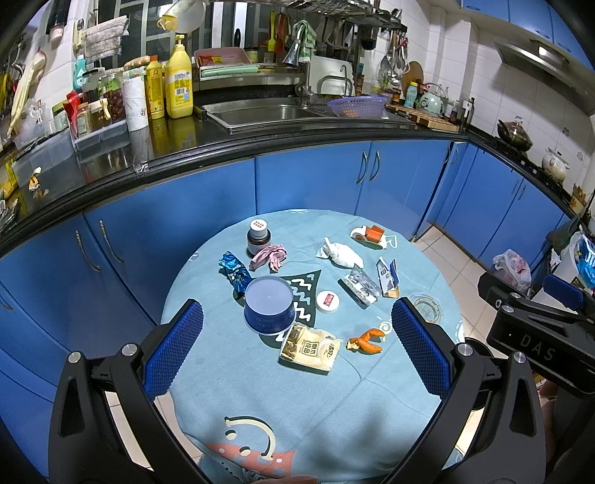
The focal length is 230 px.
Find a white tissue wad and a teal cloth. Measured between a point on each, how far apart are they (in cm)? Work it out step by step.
White tissue wad: pixel (340, 253), depth: about 42.9 cm
Teal cloth: pixel (231, 376), depth: about 27.1 cm
Gap across the image: about 24.0 cm
Depth gap = 42.9 - 27.1 = 15.8 cm
Distance = sqrt(gap across the image^2 + depth gap^2) = sqrt(24.0^2 + 15.8^2) = 28.7 cm
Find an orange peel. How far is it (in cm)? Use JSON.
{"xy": [366, 341], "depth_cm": 30.7}
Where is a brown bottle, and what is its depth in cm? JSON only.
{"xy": [257, 236], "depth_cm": 40.5}
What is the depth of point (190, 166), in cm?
38.5
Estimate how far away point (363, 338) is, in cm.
31.7
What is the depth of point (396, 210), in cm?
100.3
